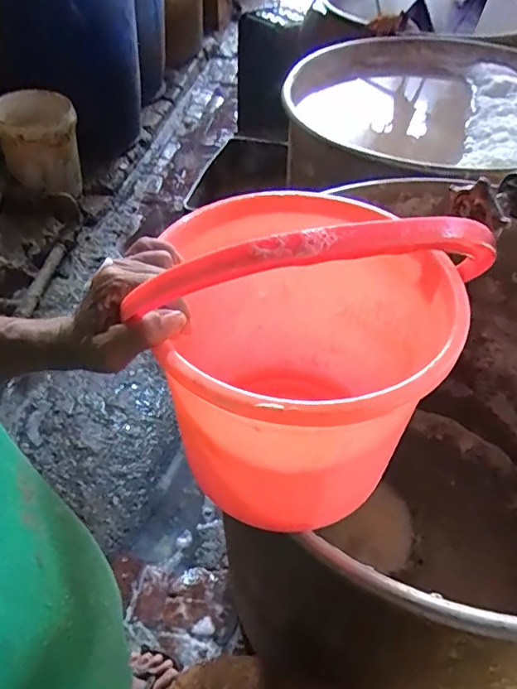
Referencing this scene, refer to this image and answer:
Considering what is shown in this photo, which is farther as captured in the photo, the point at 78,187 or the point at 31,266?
the point at 78,187

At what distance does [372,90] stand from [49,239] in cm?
166.5

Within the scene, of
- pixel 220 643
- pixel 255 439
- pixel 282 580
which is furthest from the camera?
pixel 220 643

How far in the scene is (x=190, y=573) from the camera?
54.43 inches

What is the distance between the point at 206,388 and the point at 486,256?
0.224m

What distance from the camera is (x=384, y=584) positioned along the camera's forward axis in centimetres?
54.4

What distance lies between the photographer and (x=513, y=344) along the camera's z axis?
1257 mm

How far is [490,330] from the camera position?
1.279 m

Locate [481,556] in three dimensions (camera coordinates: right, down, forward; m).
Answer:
(0.540, 0.514, 1.311)

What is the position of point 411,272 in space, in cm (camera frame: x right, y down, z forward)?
(14.9, -7.1, 52.7)

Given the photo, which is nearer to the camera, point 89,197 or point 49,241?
point 49,241

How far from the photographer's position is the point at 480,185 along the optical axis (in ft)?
1.675

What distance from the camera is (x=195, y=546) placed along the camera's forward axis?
144.1 cm

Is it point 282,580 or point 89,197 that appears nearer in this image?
point 282,580

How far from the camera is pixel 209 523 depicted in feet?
4.870

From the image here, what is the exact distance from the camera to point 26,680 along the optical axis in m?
0.289

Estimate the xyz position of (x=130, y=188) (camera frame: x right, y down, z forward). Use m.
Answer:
(-0.656, -0.801, 2.778)

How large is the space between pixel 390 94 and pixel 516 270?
65.63 inches

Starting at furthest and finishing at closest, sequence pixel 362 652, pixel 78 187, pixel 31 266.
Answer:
pixel 78 187
pixel 31 266
pixel 362 652

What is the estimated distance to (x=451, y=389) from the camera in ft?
4.830

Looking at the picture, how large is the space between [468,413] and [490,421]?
6.4cm

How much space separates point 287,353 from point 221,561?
88.1 centimetres

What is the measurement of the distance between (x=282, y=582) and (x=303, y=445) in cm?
53.7
